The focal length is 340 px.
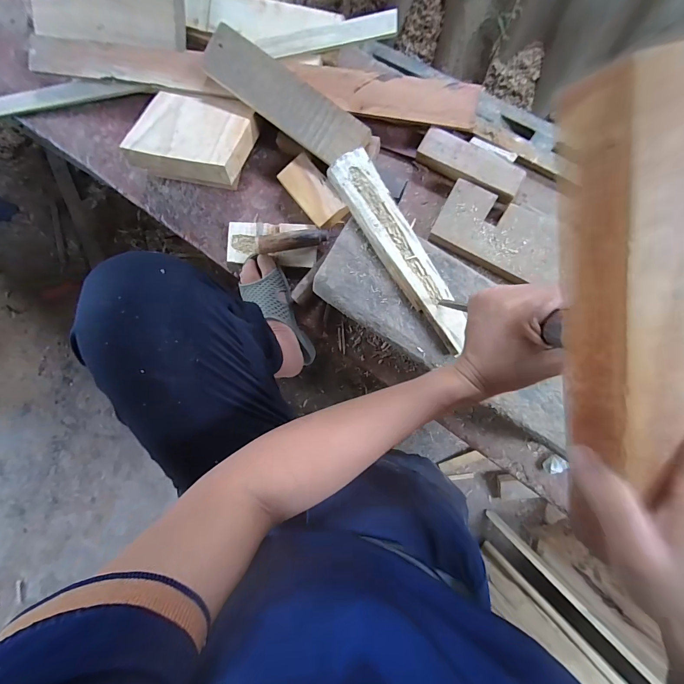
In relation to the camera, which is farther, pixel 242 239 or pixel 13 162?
pixel 13 162

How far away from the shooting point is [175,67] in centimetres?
61.8

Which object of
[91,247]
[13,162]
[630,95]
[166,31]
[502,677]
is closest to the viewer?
[630,95]

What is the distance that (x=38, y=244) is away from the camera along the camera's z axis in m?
1.36

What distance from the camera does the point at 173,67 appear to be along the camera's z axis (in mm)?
619

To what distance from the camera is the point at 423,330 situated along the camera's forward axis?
0.47 m

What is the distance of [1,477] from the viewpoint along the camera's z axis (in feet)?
4.50

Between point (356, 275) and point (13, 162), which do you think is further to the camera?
point (13, 162)

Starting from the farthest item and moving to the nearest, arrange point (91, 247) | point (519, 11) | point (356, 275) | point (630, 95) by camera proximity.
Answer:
point (91, 247) → point (519, 11) → point (356, 275) → point (630, 95)

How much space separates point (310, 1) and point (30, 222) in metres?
1.36

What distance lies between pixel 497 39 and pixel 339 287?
0.93 metres

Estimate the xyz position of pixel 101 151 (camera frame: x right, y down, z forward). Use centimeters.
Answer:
(-51.2, -40.6, 71.8)

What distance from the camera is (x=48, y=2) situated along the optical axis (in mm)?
673

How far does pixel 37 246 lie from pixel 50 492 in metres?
0.99

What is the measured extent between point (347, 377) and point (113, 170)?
881 mm

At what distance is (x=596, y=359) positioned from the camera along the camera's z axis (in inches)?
7.19

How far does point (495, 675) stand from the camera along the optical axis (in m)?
0.16

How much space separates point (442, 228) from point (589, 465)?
46.0cm

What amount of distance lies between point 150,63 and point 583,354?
32.98 inches

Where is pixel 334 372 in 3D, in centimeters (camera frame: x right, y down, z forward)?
(-2.6, 11.3, 124.9)

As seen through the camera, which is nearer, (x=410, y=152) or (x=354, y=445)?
(x=354, y=445)

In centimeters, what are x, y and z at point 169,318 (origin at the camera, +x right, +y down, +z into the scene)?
(-13.3, -1.8, 26.1)

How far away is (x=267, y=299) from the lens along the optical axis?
614 millimetres
